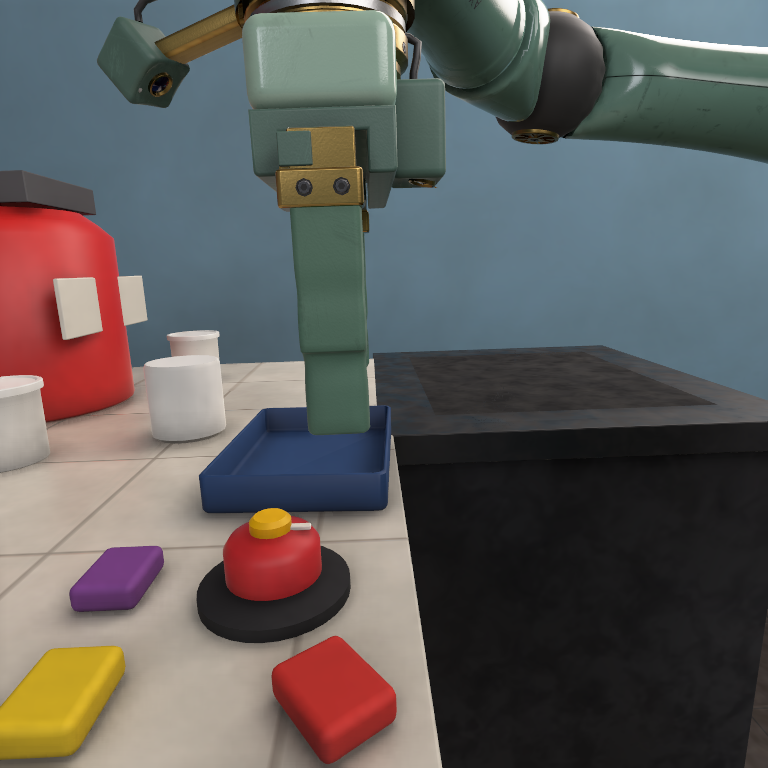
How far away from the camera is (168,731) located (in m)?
0.24

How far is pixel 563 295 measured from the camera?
1.43 metres

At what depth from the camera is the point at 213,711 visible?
0.809 ft

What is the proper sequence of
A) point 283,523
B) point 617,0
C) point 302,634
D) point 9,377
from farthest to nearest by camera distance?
point 617,0
point 9,377
point 283,523
point 302,634

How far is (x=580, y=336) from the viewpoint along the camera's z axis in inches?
57.29

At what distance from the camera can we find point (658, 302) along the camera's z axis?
1.44m

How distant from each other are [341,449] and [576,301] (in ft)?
3.51

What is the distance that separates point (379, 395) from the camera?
844 mm

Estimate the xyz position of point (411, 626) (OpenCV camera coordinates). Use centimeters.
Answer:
(1.6, 13.9, 30.1)

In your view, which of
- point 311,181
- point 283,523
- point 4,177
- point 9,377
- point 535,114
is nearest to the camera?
point 311,181

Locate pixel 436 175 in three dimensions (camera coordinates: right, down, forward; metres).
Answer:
(0.021, -0.083, 0.207)

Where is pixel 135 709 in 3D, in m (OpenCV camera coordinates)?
(-0.118, 0.155, 0.249)

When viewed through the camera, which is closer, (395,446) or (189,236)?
(395,446)

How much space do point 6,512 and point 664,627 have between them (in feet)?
2.66

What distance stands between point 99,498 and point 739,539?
78.5 centimetres

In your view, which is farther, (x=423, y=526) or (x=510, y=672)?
(x=510, y=672)

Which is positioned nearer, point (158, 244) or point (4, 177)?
point (4, 177)

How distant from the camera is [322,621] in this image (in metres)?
0.30

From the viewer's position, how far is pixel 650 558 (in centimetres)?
71.2

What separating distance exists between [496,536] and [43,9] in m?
1.55

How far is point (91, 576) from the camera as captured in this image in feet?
1.08

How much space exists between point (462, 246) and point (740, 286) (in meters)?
0.78

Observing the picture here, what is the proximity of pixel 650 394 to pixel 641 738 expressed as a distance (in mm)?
510
